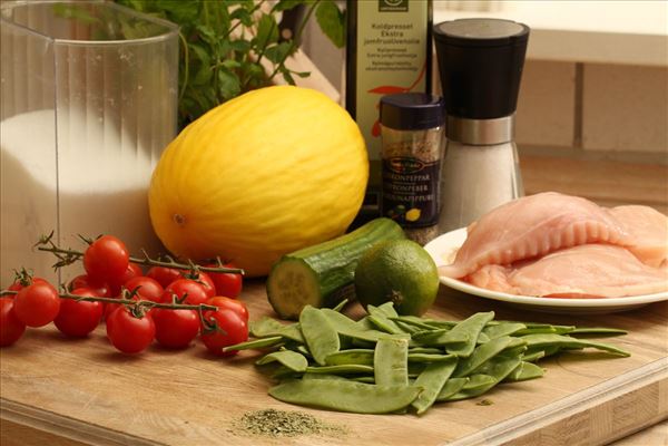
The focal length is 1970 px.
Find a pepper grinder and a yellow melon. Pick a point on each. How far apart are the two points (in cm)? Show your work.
Pepper grinder: pixel (479, 115), depth ≈ 162.8 cm
Yellow melon: pixel (259, 180), depth ≈ 151.3 cm
Offset across the image ≈ 18.6 cm
Depth offset = 162.8 − 151.3 = 11.5 cm
Total distance = √(offset across the image² + depth offset²) = √(18.6² + 11.5²) = 21.9 cm
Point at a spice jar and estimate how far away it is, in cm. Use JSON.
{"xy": [412, 162], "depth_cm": 160.2}
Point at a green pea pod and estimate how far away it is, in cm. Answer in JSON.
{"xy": [345, 395], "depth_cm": 133.3}
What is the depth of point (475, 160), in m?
1.64
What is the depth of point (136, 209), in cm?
157.6
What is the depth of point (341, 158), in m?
1.57
